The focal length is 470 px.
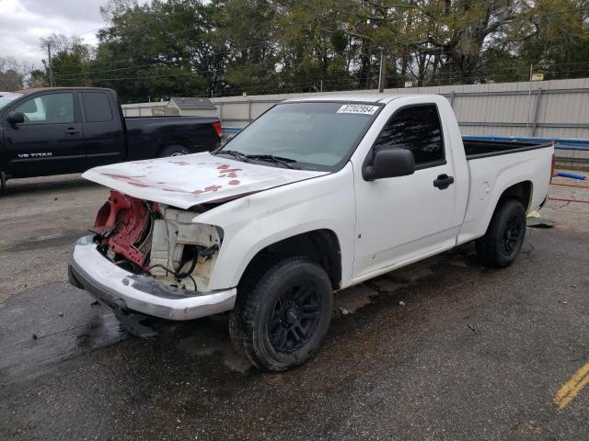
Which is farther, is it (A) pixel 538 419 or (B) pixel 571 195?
(B) pixel 571 195

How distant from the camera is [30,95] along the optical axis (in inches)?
323

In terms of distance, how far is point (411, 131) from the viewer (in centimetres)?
384

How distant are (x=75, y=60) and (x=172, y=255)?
6303 cm

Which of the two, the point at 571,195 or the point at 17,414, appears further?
the point at 571,195

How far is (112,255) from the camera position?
3.45 m

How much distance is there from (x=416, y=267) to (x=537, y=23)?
21704mm

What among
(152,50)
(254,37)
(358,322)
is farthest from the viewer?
(152,50)

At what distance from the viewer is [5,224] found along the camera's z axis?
6625 mm

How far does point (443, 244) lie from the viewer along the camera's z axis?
4.16 meters

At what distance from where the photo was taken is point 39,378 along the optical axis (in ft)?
9.84

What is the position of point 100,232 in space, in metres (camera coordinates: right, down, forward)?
(-1.43, 0.09, 3.47)

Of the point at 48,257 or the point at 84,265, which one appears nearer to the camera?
the point at 84,265

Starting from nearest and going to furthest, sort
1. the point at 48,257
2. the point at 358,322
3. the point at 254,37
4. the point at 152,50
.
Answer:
the point at 358,322
the point at 48,257
the point at 254,37
the point at 152,50

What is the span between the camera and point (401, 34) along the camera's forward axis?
2419 centimetres

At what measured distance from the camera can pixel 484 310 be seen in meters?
4.01

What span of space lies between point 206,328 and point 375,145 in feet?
6.24

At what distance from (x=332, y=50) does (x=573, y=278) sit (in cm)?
2794

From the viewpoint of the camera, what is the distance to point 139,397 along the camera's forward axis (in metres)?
2.82

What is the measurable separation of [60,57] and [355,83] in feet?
144

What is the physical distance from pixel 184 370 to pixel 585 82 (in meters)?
14.6

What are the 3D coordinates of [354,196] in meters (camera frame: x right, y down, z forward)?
(0.41, -0.17, 3.21)

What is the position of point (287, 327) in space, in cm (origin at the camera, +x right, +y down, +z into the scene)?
(-4, 69, 305)
